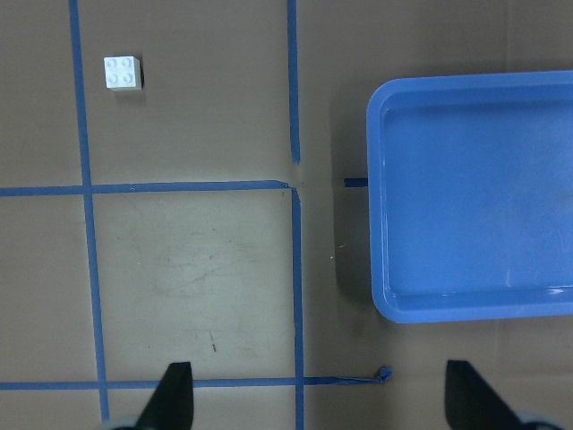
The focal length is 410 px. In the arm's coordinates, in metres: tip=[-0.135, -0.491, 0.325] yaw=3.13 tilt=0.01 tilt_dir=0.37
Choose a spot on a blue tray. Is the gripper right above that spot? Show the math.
Blue tray: pixel (470, 152)
Where the gripper would land: (302, 235)
Error right in the image ≈ 0.191 m
Error up in the image ≈ 0.094 m
Image right, in the arm's axes = (cos(yaw), sin(yaw)) = (cos(3.13), sin(3.13)) = (-1.000, 0.012)
Image up, in the arm's axes = (-sin(yaw), cos(yaw)) = (-0.012, -1.000)
Move = error right × image right + error up × image up = 0.191 × (-1.000, 0.012) + 0.094 × (-0.012, -1.000) = (-0.192, -0.092) m
Goal = tip + move = (-0.135, -0.491) + (-0.192, -0.092) = (-0.327, -0.583) m
Distance to move = √((-0.192)² + (-0.092)²) = 0.213 m
Lined up (within 0.02 m)? 0.213 ≥ 0.02, so no
